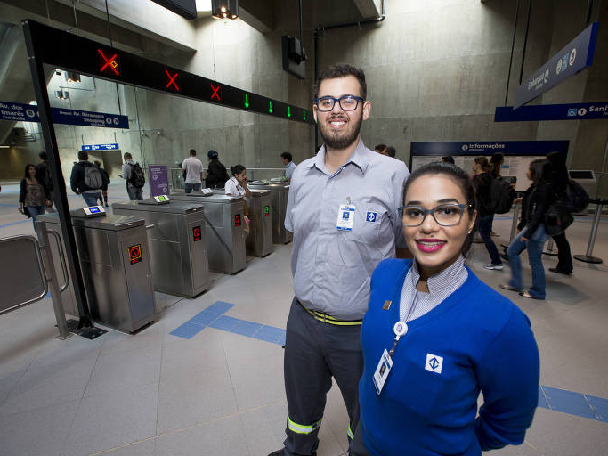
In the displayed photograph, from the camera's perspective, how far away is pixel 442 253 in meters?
0.76

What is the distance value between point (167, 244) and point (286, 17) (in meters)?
9.28

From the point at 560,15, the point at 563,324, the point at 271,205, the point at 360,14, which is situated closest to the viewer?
the point at 563,324

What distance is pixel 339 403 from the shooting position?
2.07 m

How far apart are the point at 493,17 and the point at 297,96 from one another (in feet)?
18.3

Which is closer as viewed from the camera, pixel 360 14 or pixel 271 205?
pixel 271 205

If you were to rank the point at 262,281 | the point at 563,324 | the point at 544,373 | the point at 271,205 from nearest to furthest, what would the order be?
the point at 544,373 < the point at 563,324 < the point at 262,281 < the point at 271,205

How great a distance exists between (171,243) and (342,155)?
2903 millimetres

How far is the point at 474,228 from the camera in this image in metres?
0.84

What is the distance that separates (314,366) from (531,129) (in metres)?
9.77

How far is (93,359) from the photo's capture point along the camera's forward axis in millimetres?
2494

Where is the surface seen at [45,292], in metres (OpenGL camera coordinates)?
(-2.07, -0.52, -2.52)

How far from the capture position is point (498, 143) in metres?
7.86

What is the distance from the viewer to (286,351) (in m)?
1.36

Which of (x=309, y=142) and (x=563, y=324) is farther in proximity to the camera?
(x=309, y=142)

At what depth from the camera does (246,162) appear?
37.6 feet

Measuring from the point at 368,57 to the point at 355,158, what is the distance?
9659mm

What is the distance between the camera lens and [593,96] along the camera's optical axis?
7.86m

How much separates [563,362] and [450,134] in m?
7.74

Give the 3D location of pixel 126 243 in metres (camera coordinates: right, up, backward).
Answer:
(-1.56, -0.14, -2.77)

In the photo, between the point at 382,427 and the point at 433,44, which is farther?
the point at 433,44

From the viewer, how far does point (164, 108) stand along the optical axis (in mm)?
13235

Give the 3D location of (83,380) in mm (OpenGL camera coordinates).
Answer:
(-1588, -1096, -2258)
